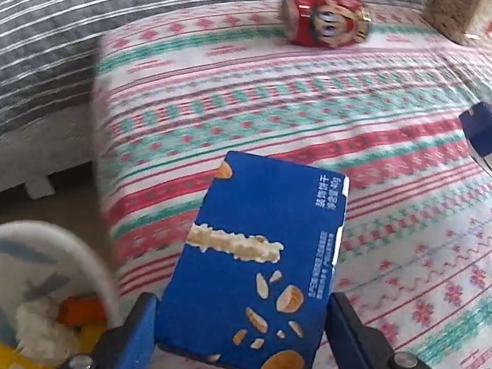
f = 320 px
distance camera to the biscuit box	111 mm
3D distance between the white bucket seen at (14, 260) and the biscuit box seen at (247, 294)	216 mm
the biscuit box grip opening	57 mm
